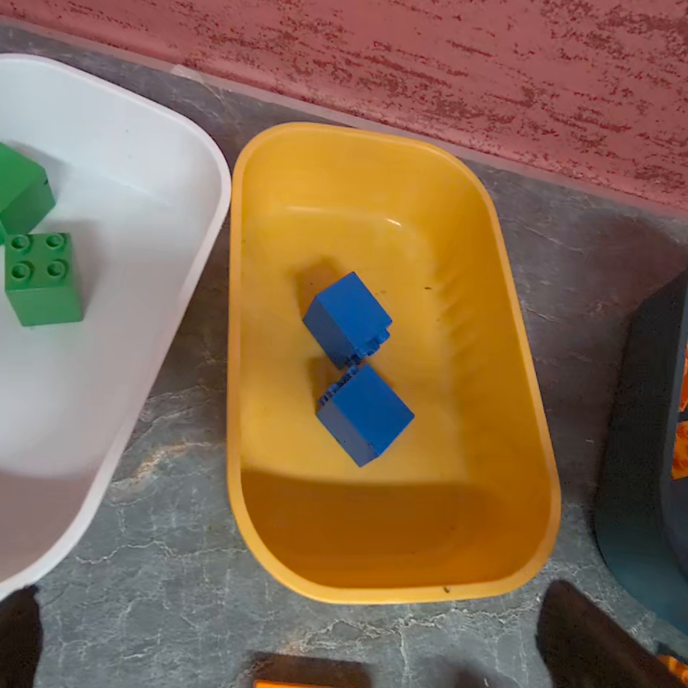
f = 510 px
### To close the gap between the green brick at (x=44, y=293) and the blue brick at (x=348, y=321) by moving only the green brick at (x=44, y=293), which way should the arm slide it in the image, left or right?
Right

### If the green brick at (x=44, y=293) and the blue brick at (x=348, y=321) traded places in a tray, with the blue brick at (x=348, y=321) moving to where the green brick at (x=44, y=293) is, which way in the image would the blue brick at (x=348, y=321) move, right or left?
Left

